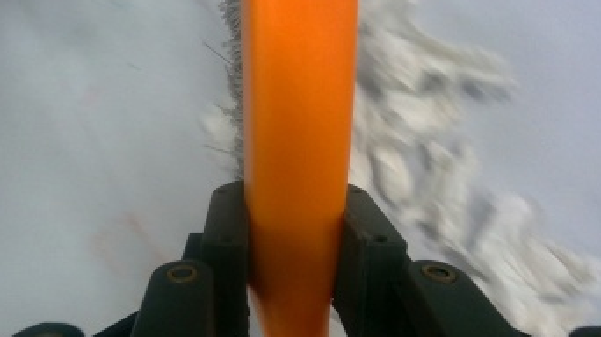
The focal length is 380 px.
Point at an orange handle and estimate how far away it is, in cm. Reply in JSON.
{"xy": [297, 13], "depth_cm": 7.2}
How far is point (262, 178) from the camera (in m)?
0.084
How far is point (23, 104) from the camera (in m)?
0.222
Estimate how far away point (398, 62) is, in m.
0.183
